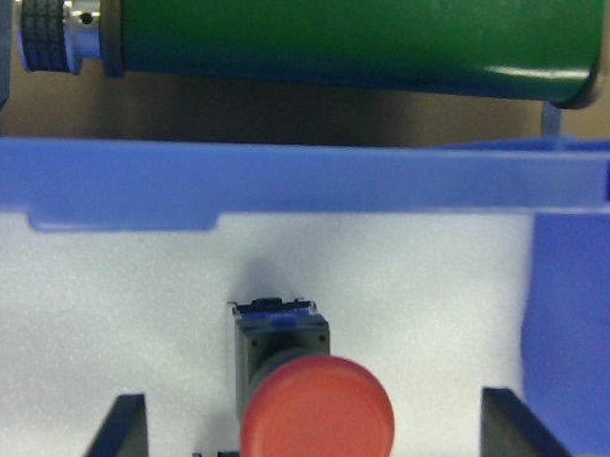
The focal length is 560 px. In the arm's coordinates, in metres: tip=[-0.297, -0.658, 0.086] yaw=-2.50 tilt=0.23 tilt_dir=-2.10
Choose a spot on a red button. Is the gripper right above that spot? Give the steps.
Red button: at (318, 426)
Spot straight below the gripper: (307, 402)
Offset right in the image ≈ 0.003 m
Offset up in the image ≈ -0.007 m
Image right, in the arm's axes = (cos(yaw), sin(yaw)) = (cos(-2.50), sin(-2.50)) = (-0.801, -0.598)
Image up, in the arm's axes = (-sin(yaw), cos(yaw)) = (0.598, -0.801)
Move = offset right · image right + offset up · image up = 0.003 · (-0.801, -0.598) + (-0.007) · (0.598, -0.801) = (-0.007, 0.004) m
Target = tip + move = (-0.297, -0.658) + (-0.007, 0.004) = (-0.304, -0.654) m
Distance to move = √((-0.007)² + 0.004²) = 0.008 m
Lined up (within 0.02 m)? 0.008 < 0.02, so yes
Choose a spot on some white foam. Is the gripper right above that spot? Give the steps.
White foam: at (13, 329)
Spot straight below the gripper: (307, 402)
Offset right in the image ≈ -0.095 m
Offset up in the image ≈ 0.011 m
Image right, in the arm's axes = (cos(yaw), sin(yaw)) = (cos(-2.50), sin(-2.50)) = (-0.801, -0.598)
Image up, in the arm's axes = (-sin(yaw), cos(yaw)) = (0.598, -0.801)
Move = offset right · image right + offset up · image up = -0.095 · (-0.801, -0.598) + 0.011 · (0.598, -0.801) = (0.083, 0.048) m
Target = tip + move = (-0.297, -0.658) + (0.083, 0.048) = (-0.214, -0.610) m
Distance to move = √(0.083² + 0.048²) = 0.096 m
Lined up (within 0.02 m)? 0.096 ≥ 0.02, so no
